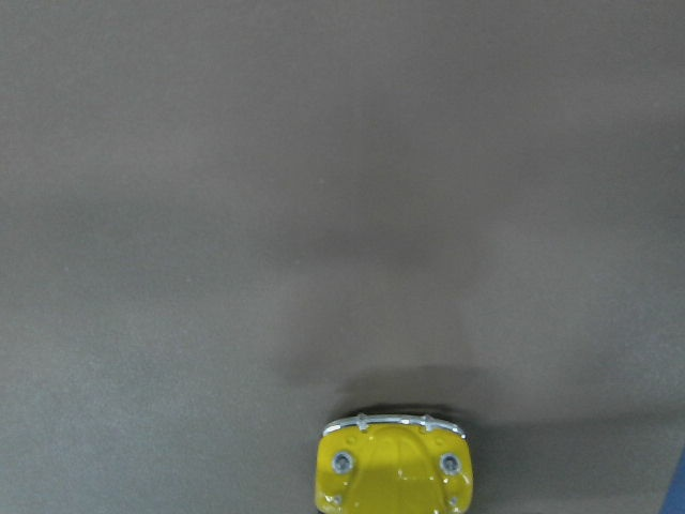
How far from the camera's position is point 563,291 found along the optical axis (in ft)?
0.45

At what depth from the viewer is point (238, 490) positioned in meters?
0.18

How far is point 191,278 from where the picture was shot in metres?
0.14

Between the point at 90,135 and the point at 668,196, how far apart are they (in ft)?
0.45

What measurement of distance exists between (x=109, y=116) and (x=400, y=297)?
0.268ft

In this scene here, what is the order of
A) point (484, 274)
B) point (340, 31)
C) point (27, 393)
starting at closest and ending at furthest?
point (340, 31), point (484, 274), point (27, 393)

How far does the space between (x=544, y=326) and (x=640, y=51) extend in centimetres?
7.2

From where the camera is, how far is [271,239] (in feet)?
0.43

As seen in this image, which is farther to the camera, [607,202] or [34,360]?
[34,360]

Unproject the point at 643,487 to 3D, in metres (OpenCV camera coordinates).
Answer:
(0.087, 0.079, 0.178)

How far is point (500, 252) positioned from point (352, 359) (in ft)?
0.17

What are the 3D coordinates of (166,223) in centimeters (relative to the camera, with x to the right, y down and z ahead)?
(-5.6, -0.8, 13.1)

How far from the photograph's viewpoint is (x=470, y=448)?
0.555ft

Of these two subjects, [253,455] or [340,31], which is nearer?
[340,31]

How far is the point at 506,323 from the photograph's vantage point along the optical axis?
144mm

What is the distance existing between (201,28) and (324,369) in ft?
0.31

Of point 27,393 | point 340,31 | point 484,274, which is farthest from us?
point 27,393

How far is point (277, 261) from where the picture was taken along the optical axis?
13.5cm

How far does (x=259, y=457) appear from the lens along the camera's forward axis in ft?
0.57

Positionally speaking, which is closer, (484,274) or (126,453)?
(484,274)

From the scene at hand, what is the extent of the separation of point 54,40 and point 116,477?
0.467 feet

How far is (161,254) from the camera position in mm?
136

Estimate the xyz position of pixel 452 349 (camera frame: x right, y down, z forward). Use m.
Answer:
(0.018, 0.026, 0.149)
